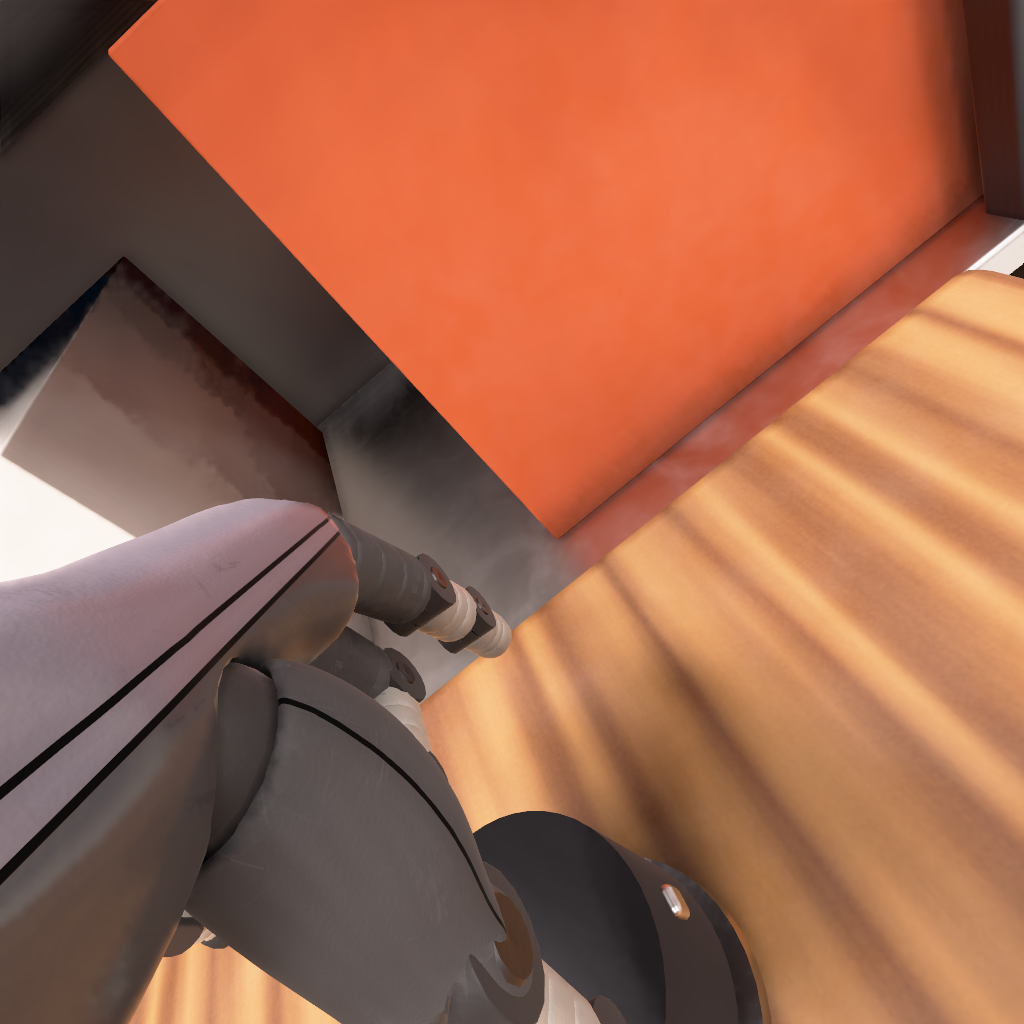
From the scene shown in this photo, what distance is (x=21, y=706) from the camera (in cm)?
5.0

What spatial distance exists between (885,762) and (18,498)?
16.31 inches

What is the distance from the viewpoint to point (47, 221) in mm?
694

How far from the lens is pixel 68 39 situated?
0.493 m

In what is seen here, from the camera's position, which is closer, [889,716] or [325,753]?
[325,753]

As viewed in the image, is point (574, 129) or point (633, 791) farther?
point (574, 129)

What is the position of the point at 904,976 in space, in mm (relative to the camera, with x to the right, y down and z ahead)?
(102, 121, 169)

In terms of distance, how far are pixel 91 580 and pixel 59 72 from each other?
2.358 ft

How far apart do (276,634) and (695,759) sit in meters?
0.189

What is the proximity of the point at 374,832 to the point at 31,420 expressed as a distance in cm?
40.9

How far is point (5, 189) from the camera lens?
66.9cm

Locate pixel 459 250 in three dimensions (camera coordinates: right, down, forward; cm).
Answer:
(-3.0, -14.7, 36.5)

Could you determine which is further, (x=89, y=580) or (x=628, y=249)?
(x=628, y=249)

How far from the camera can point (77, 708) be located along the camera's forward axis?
53 mm

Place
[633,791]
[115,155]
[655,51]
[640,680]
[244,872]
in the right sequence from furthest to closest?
[115,155], [655,51], [640,680], [633,791], [244,872]

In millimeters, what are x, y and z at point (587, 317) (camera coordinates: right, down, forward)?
(48, -124, 414)

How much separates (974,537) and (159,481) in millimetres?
460

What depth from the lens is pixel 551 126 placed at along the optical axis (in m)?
0.347

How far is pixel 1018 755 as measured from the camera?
0.182 m

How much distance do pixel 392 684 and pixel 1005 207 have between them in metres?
0.525

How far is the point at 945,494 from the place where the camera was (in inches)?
9.34

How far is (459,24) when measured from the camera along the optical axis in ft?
1.016

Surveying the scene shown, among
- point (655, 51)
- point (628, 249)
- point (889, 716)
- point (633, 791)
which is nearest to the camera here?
point (889, 716)
